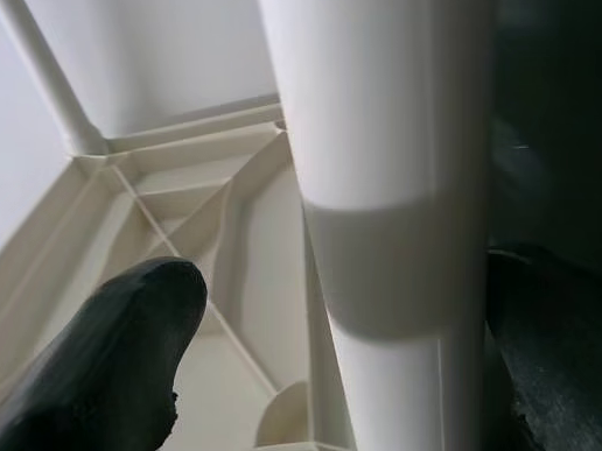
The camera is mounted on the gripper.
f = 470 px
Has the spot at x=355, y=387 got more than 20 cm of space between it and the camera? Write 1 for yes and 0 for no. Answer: 0
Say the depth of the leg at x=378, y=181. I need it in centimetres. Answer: The depth is 7.0 cm.
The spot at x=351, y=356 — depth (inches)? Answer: 3.7 in.
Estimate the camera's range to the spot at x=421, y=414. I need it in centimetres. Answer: It's 9.8 cm away.
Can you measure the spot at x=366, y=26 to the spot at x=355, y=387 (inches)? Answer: 2.9 in
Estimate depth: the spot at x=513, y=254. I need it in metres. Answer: Approximately 0.086 m.
